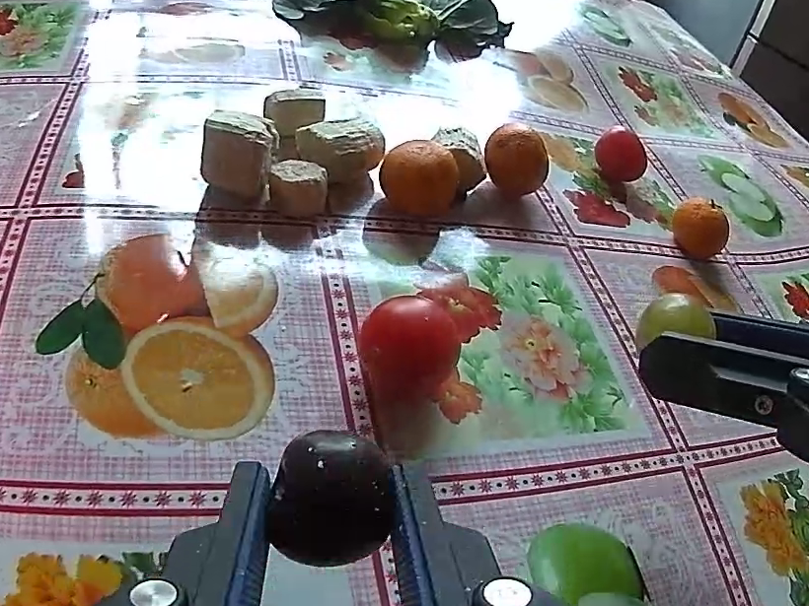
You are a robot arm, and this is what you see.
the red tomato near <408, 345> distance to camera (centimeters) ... 18.3
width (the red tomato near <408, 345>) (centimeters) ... 3.1
